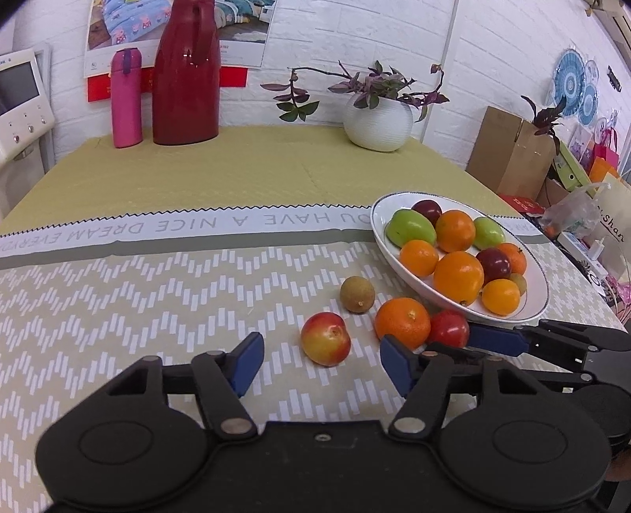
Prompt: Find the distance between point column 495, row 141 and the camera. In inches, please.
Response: 28 inches

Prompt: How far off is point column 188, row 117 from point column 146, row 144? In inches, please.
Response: 4 inches

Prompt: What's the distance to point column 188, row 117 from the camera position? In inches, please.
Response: 17 inches

